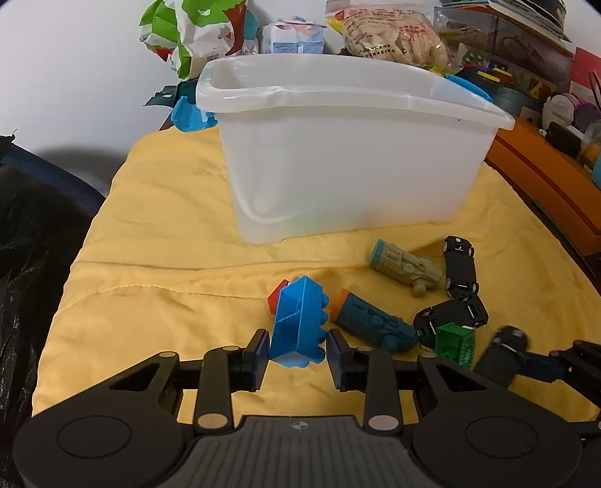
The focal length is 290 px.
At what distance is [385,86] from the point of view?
32.9 centimetres

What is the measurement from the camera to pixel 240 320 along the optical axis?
7.81 inches

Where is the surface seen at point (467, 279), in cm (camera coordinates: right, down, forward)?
(14.6, 2.8, 22.2)

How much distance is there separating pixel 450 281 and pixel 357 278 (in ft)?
0.268

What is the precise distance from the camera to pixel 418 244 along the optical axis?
258mm

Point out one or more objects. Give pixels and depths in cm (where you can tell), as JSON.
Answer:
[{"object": "orange box", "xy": [546, 177]}, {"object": "blue building block", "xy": [299, 323], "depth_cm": 14.4}, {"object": "green-and-white bag", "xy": [189, 30]}, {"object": "small red block", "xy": [275, 295]}]

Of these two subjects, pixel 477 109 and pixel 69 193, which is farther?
pixel 69 193

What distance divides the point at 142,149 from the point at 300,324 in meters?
0.424

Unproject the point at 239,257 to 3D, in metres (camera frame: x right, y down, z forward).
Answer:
(-0.051, 0.011, 0.242)

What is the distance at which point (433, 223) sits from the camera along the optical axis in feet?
0.959

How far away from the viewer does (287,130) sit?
0.599 ft

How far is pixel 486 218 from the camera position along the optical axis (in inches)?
11.66

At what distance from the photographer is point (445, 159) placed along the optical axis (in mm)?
230

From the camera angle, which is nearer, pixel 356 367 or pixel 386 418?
pixel 386 418

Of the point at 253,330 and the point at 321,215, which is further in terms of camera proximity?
the point at 321,215

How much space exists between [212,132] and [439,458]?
18.29 inches

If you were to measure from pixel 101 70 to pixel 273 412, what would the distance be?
0.817 meters

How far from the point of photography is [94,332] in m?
0.177
